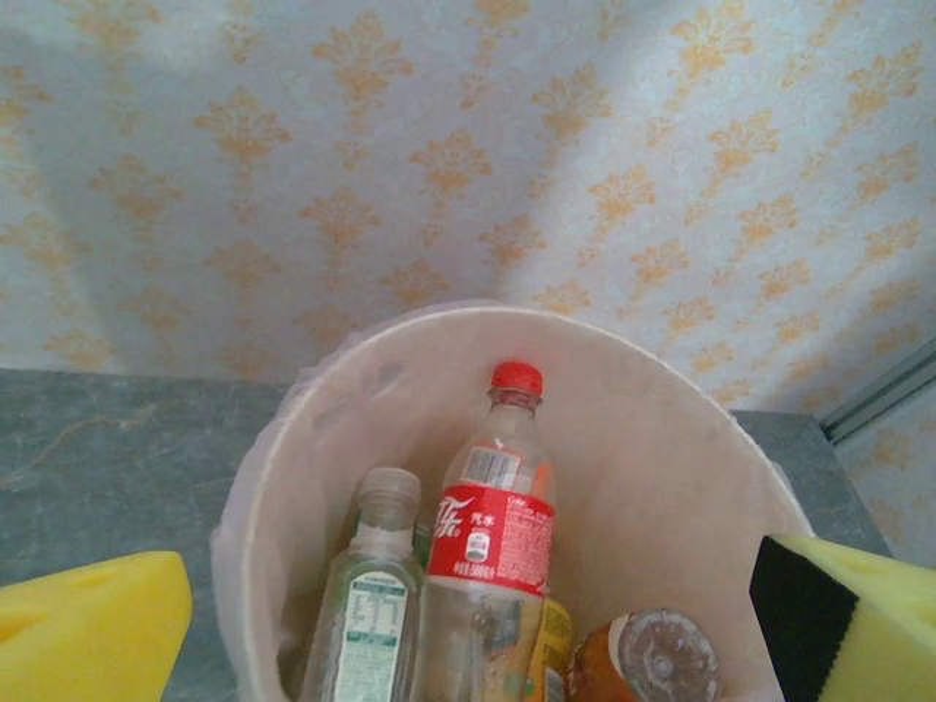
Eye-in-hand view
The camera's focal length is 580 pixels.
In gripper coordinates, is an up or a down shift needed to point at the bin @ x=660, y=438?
Down.
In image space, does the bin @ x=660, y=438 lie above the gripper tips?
Yes.
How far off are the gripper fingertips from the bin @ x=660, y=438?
10.8 inches.
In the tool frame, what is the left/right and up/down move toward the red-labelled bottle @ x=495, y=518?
Right: 0.5 inches / down: 4.8 inches.
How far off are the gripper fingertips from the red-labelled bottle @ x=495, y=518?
7.6 inches.
